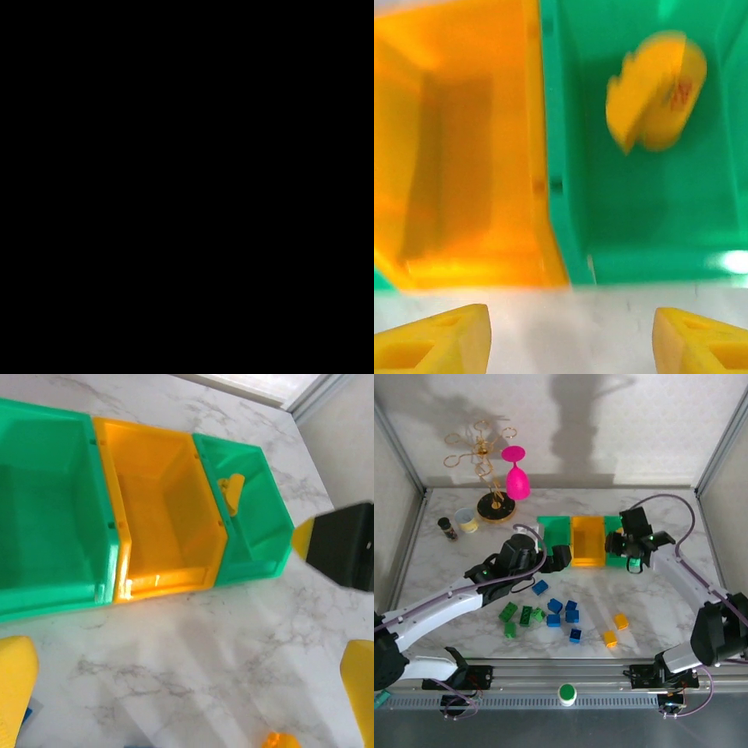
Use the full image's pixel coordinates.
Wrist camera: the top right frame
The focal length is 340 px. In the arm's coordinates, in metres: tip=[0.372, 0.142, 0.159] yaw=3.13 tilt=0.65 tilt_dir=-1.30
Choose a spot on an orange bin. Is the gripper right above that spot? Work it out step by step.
Orange bin: at (441, 140)
Spot straight below the gripper: (613, 288)
Offset right in the image ≈ -0.140 m
Offset up in the image ≈ 0.113 m
Image right, in the arm's axes = (cos(yaw), sin(yaw)) = (cos(3.13), sin(3.13)) = (-1.000, 0.012)
Image up, in the arm's axes = (-sin(yaw), cos(yaw)) = (-0.012, -1.000)
Move = offset right × image right + offset up × image up = -0.140 × (-1.000, 0.012) + 0.113 × (-0.012, -1.000) = (0.139, -0.115) m
Target = tip + move = (0.372, 0.142) + (0.139, -0.115) = (0.511, 0.027) m
Length of the move = √(0.139² + (-0.115)²) = 0.180 m
Lined up (within 0.02 m)? 0.180 ≥ 0.02, so no
